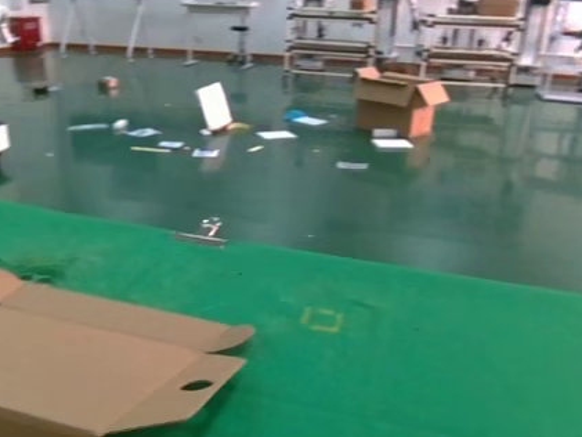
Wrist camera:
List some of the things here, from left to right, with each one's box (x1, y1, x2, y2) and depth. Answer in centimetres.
1. red box: [10, 17, 41, 51]; 656.8 cm
2. white paper sheet: [196, 83, 232, 131]; 428.8 cm
3. small cardboard box: [354, 68, 449, 138]; 415.6 cm
4. white paper sheet: [372, 138, 415, 151]; 413.4 cm

